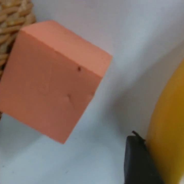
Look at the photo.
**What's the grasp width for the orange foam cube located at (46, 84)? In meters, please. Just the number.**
0.032

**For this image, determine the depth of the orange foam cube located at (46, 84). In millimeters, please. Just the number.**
82

